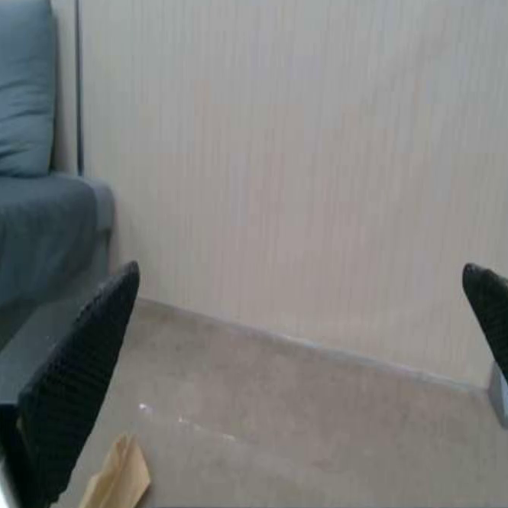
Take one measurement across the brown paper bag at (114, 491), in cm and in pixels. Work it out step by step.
True size ~ 7.9 cm
Opposite edges: (92, 477), (134, 505)
Apparent size = sqrt((134 - 92)**2 + (505 - 477)**2) = 50 px
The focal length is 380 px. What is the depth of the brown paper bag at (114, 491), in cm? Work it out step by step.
Depth = focal length * true size / apparent size = 380 * 7.9 / 50 = 60.0 cm
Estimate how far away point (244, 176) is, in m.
1.078
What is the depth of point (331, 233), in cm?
104.0
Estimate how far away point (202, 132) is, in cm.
108.6
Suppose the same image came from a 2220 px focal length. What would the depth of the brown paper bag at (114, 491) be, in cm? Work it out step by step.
Depth = focal length * true size / apparent size = 2220 * 7.9 / 50 = 350.8 cm
